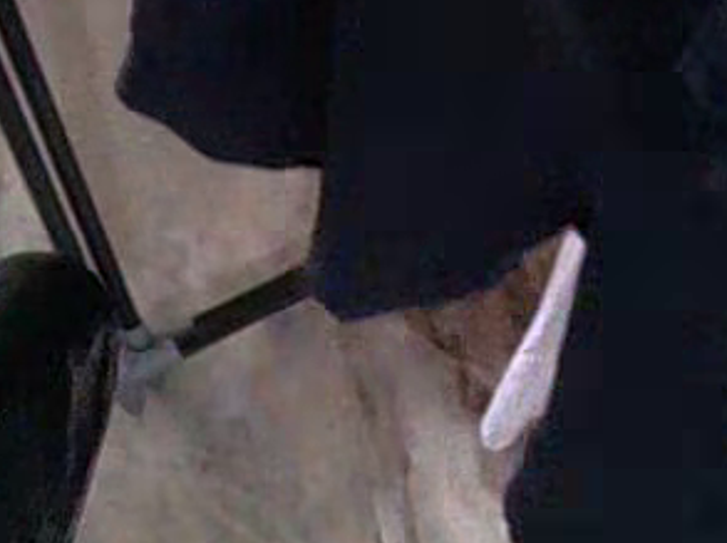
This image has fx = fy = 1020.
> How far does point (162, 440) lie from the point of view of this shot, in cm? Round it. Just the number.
81
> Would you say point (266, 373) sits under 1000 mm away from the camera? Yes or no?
yes
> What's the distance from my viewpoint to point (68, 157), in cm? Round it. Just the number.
70
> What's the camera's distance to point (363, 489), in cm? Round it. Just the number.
80
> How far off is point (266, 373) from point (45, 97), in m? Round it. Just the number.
0.30
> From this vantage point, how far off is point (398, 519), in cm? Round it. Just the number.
79
